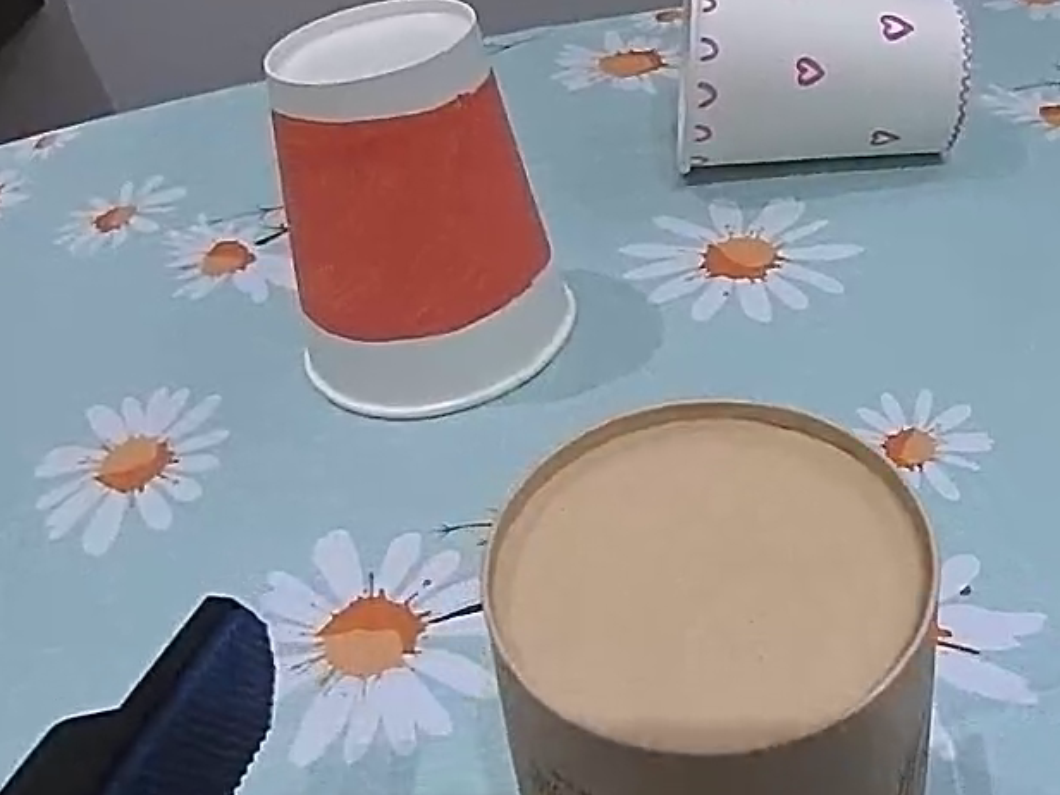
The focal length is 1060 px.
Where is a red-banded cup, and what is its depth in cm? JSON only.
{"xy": [415, 209], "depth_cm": 24.2}
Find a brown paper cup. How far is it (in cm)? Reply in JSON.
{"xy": [718, 721], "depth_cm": 10.0}
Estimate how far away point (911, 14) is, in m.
0.324
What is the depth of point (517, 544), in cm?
11.9
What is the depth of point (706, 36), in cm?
31.0
